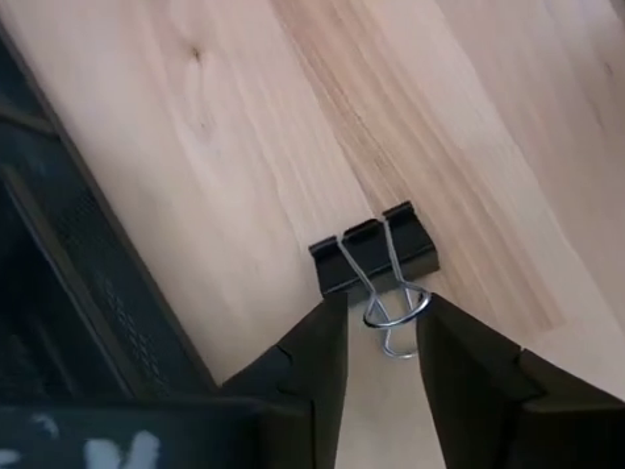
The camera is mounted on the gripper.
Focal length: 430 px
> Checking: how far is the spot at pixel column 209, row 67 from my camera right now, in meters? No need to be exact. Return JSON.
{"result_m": 0.14}
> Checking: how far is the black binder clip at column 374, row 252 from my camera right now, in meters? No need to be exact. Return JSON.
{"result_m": 0.12}
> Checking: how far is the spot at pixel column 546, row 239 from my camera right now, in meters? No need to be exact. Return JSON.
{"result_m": 0.12}
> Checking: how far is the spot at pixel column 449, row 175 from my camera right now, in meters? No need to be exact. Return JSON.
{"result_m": 0.12}
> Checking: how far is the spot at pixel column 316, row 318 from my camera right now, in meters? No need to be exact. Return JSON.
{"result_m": 0.09}
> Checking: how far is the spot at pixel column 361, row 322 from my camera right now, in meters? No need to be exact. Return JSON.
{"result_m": 0.12}
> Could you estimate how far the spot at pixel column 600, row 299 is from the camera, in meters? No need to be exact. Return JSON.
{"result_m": 0.11}
